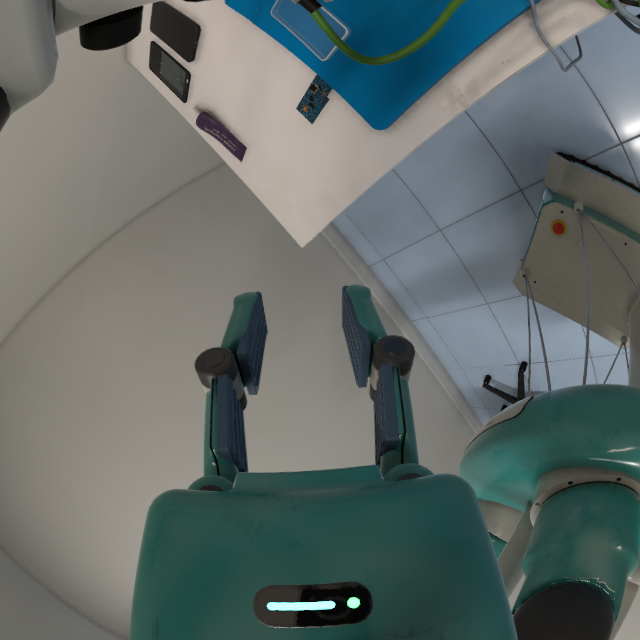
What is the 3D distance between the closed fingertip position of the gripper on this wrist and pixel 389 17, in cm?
27.0

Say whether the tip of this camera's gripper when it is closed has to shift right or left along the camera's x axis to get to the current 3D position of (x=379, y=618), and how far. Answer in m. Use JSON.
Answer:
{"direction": "right", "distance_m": 0.017}

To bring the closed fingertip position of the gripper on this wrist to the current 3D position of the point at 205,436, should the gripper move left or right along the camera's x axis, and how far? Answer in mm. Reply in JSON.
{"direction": "left", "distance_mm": 29}

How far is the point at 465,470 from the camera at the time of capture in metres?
0.415

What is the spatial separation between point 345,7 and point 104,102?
69.8cm

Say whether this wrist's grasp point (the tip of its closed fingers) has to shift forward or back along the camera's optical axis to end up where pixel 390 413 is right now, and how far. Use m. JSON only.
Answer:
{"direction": "back", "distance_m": 0.055}

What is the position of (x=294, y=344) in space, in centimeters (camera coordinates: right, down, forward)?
(-11.7, 11.2, 136.2)

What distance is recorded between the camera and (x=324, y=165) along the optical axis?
0.351m

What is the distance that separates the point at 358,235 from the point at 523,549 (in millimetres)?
1446

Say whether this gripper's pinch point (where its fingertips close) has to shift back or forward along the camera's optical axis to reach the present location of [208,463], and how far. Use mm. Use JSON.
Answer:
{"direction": "back", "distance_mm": 61}

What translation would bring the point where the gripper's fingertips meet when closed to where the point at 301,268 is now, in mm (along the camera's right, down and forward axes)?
(-83, -253, 1300)

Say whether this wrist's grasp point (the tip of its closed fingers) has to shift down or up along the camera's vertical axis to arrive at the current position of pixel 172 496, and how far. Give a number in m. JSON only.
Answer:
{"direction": "down", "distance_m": 0.033}

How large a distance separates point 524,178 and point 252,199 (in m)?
1.196

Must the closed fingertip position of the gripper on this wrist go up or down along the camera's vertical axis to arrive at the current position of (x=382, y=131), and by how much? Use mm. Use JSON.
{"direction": "up", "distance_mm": 200}

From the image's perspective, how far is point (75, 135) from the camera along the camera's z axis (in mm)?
482

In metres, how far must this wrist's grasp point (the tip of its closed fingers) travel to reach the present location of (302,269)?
1.328

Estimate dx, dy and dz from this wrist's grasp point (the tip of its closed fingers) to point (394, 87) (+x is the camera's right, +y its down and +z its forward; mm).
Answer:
(76, -216, 74)

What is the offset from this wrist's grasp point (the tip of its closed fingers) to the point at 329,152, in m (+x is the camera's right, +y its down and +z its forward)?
(0.019, -0.210, 0.194)

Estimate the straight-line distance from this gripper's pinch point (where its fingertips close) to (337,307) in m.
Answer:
1.359

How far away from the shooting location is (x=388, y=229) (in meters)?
1.326
